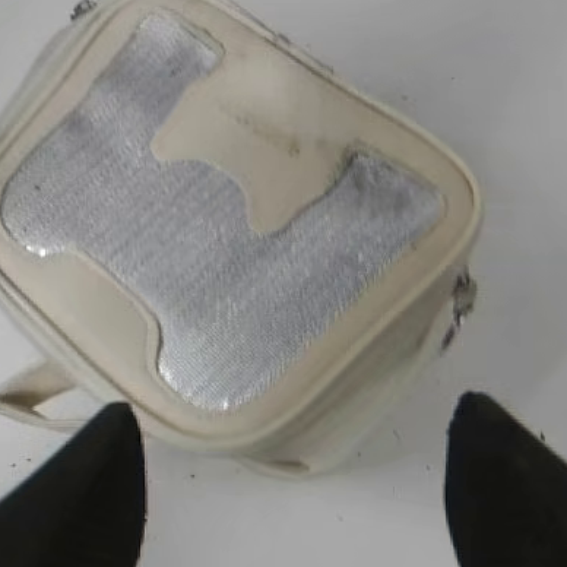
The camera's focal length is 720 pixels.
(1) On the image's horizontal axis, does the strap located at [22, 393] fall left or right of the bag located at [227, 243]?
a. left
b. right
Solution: a
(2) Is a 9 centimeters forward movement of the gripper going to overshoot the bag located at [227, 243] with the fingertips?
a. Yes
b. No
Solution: b
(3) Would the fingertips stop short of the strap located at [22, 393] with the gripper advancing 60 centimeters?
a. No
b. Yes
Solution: a
